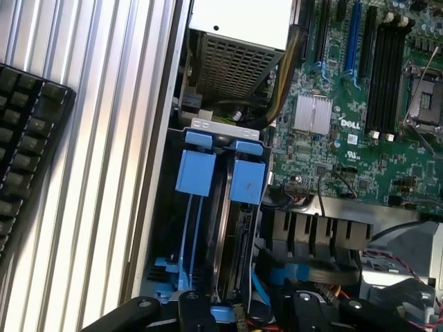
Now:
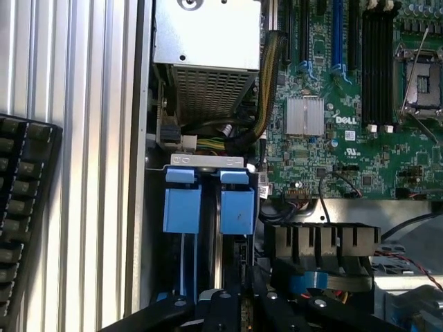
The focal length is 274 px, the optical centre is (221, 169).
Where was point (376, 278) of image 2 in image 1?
[363, 272]
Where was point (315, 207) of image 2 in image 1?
[310, 204]
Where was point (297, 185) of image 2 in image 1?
[297, 178]
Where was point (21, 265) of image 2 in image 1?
[17, 221]
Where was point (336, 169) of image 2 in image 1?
[335, 169]
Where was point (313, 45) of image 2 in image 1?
[329, 49]
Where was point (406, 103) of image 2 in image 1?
[408, 116]
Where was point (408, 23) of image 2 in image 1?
[419, 41]
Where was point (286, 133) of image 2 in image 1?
[292, 128]
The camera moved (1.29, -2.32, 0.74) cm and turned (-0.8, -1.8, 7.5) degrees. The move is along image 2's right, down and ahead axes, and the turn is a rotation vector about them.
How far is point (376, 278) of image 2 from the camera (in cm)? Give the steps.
In image 1: (363, 272)
Lens distortion: small
Corrected for the turn = (363, 272) rotated by (0.8, 1.8, -7.5) degrees = (386, 249)
Shift in y = 249 − 278 = -29 px
Pixels from centre = 249 − 169 = 80 px
Depth = (focal length × move down − pixels from centre × move ahead) ÷ shift = (274 × (-2.32) − 80 × 0.74) ÷ (-29) = (-635.68 − 59.2) ÷ (-29) = -694.88 ÷ (-29) = 24.0 cm
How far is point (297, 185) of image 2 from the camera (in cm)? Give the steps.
In image 1: (297, 178)
Lens distortion: small
Corrected for the turn = (297, 178) rotated by (0.8, 1.8, -7.5) degrees = (307, 164)
Shift in y = 164 − 185 = -21 px
Pixels from centre = 164 − 169 = -5 px
Depth = (focal length × move down − pixels from centre × move ahead) ÷ shift = (274 × (-2.32) − (-5) × 0.74) ÷ (-21) = (-635.68 − (-3.7)) ÷ (-21) = -631.98 ÷ (-21) = 30.1 cm
